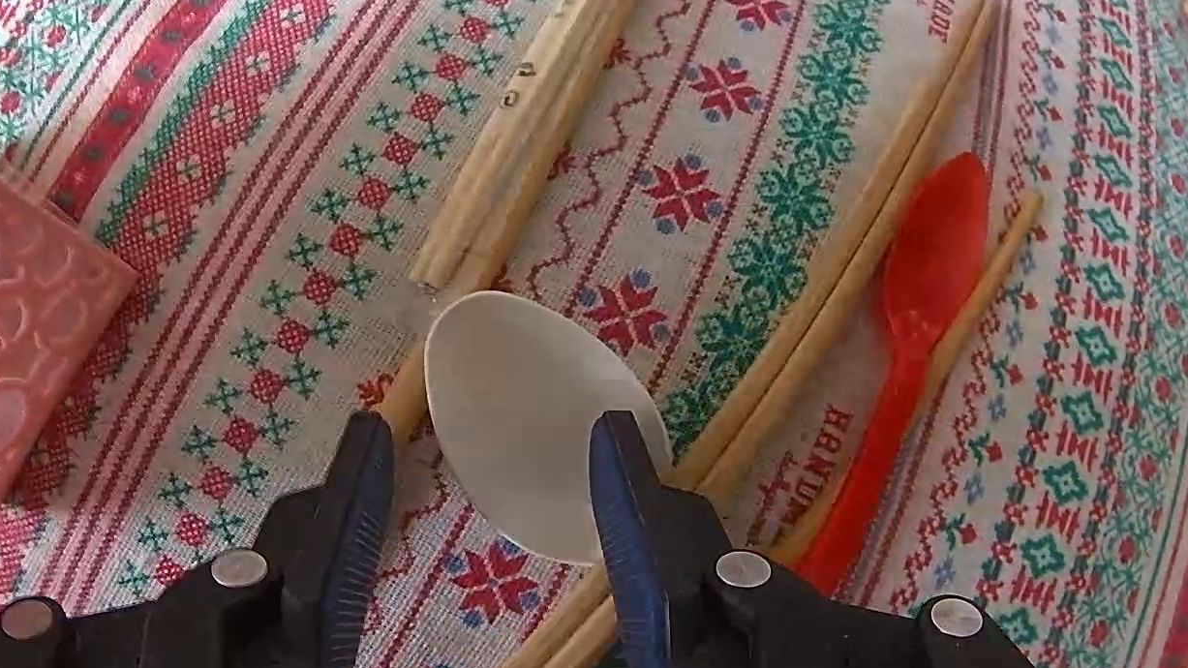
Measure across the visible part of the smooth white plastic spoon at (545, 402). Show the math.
True size ~ 3.4 cm
Edge pixels: (471, 500), (595, 339)
Apparent size = sqrt((595 - 471)**2 + (500 - 339)**2) = 203 px
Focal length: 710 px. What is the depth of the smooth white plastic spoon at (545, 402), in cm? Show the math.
Depth = focal length * true size / apparent size = 710 * 3.4 / 203 = 11.9 cm
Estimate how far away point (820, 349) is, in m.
0.13
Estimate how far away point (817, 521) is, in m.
0.12
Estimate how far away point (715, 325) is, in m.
0.13
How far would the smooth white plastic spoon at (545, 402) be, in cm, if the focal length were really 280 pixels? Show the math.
Depth = focal length * true size / apparent size = 280 * 3.4 / 203 = 4.7 cm
